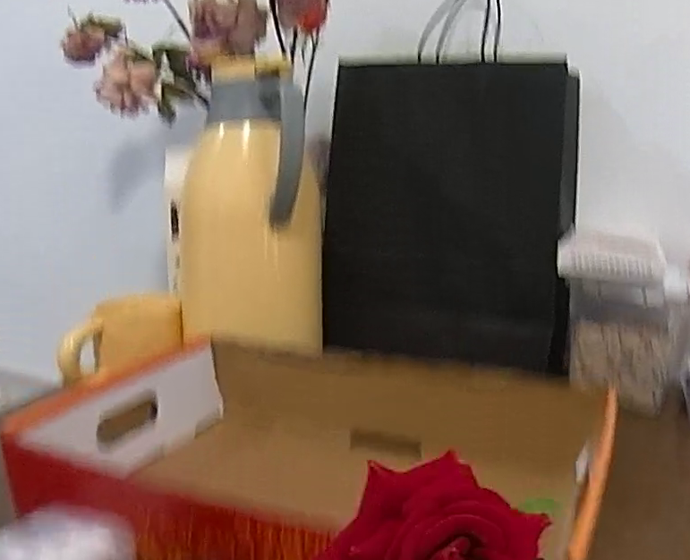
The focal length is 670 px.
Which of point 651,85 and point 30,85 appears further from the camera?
point 30,85

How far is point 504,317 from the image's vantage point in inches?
25.23

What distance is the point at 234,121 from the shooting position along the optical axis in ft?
1.994

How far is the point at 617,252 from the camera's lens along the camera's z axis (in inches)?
22.04

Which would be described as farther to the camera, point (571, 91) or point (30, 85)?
point (30, 85)

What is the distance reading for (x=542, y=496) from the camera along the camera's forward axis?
412mm

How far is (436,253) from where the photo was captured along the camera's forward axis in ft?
2.202

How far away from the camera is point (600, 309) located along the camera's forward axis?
1.919ft

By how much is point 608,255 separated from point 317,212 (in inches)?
10.75

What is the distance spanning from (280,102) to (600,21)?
0.369m

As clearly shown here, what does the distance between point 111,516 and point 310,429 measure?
226mm

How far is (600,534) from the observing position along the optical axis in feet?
1.203

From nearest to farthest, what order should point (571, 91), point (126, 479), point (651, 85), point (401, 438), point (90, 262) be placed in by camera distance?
point (126, 479)
point (401, 438)
point (571, 91)
point (651, 85)
point (90, 262)

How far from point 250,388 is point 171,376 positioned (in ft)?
0.236

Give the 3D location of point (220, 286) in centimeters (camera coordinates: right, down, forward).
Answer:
(-11.4, 0.4, 61.0)

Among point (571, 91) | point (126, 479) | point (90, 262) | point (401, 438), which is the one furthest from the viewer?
point (90, 262)

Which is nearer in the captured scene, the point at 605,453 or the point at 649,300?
the point at 605,453

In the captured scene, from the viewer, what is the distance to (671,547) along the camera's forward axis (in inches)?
13.63

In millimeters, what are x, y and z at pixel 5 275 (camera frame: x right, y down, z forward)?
(-655, -38, 1174)

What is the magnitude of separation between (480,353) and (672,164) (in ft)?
0.971

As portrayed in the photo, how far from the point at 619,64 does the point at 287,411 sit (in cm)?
50.1

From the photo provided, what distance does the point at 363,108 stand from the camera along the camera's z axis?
27.34 inches

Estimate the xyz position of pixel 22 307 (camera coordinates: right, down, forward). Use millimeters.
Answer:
(-610, 25, 1161)
